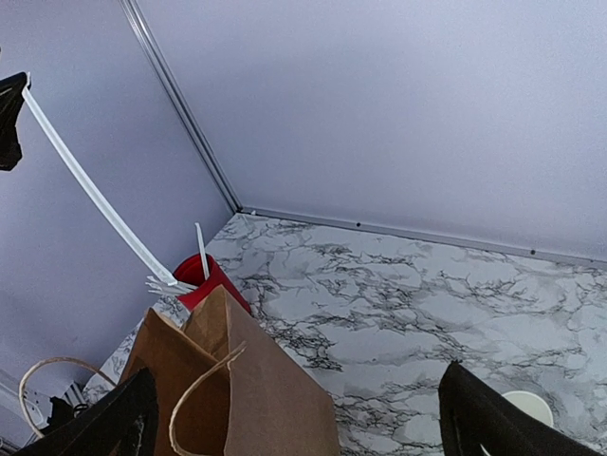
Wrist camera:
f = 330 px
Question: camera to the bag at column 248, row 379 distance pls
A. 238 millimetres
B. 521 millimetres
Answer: A

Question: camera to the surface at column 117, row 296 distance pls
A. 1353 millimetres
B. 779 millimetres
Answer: B

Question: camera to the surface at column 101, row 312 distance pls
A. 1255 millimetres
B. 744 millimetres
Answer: B

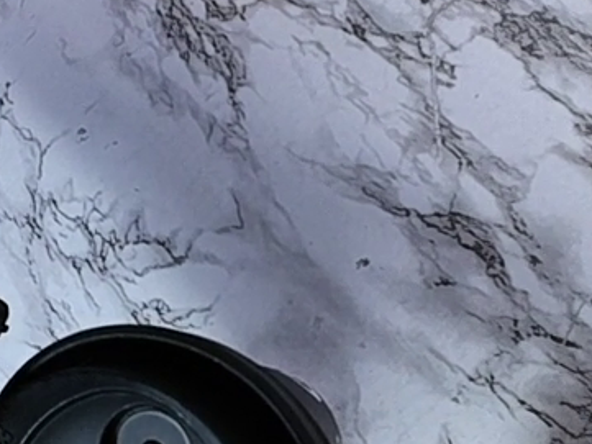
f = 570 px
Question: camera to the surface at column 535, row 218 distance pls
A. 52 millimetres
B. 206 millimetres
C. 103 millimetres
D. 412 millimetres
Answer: B

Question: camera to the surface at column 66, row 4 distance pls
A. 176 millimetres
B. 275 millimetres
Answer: B

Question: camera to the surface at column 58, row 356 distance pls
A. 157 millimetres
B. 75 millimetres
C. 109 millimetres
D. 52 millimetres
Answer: C

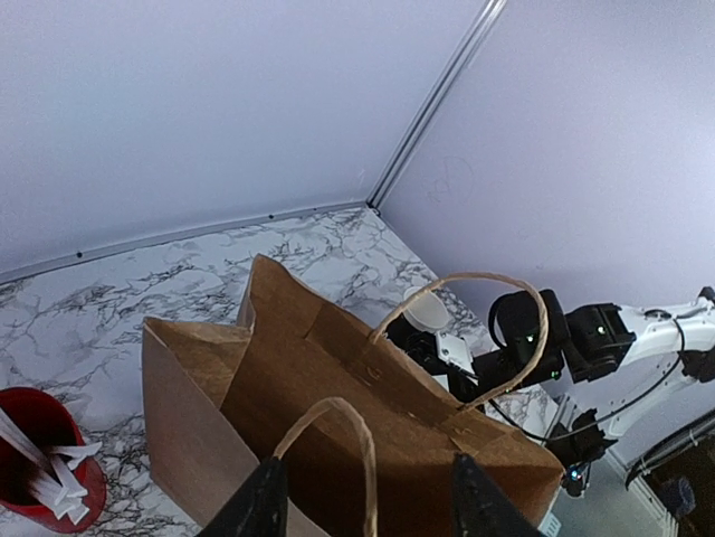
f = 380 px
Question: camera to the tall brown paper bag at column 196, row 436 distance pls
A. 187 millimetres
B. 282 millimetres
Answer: A

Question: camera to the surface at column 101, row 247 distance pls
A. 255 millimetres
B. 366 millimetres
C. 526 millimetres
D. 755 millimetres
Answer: C

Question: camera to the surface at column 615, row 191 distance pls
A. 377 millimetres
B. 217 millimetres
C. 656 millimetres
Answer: C

